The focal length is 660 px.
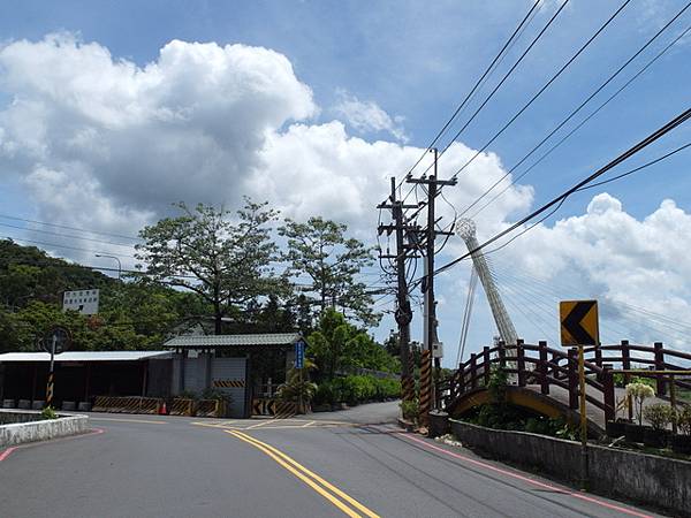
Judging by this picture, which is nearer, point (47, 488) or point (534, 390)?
point (47, 488)

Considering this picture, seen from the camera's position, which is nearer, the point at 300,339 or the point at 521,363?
the point at 521,363

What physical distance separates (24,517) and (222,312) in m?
40.5

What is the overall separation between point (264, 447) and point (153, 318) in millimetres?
44027

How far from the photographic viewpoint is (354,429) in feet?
80.7

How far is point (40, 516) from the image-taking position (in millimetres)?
7980

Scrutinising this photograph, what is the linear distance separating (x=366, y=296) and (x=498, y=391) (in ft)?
112

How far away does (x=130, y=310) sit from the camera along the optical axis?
197 ft

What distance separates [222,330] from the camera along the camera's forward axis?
171 feet

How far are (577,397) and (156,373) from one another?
1165 inches

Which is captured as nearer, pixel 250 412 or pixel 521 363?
pixel 521 363

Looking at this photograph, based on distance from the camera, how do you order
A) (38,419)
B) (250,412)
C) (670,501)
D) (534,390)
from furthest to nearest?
(250,412)
(38,419)
(534,390)
(670,501)

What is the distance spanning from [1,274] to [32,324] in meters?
23.5

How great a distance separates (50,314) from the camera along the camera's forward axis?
2352 inches

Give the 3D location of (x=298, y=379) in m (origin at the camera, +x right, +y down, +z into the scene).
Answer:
(-2.54, 6.56, 36.09)

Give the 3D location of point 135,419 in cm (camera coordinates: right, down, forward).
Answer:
(-953, 729, 3003)

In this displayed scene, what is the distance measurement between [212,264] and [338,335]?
1117 cm

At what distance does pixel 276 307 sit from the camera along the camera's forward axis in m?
49.2

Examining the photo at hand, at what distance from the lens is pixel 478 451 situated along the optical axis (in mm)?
16844

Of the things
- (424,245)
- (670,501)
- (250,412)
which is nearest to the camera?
(670,501)

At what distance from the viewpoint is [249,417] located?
34594 millimetres

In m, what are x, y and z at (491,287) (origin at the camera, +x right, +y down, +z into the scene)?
(9.87, 1.91, 44.88)

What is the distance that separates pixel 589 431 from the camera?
41.2 ft
